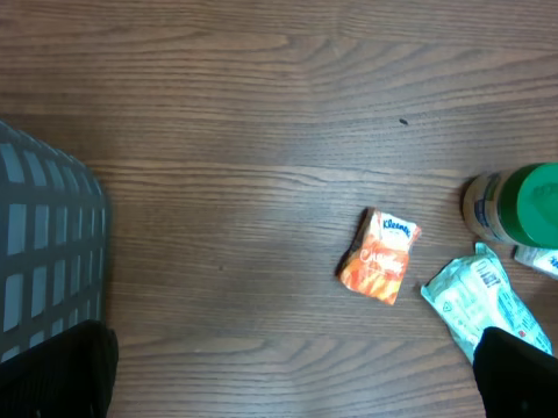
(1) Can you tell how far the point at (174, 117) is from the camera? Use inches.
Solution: about 13.9 inches
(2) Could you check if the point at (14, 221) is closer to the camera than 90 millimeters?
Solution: no
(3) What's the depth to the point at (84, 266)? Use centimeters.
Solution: about 29.5 centimeters
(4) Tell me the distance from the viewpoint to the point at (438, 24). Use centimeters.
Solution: about 35.4 centimeters
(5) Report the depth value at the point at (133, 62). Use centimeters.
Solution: about 35.4 centimeters
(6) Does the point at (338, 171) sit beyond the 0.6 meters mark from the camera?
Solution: no
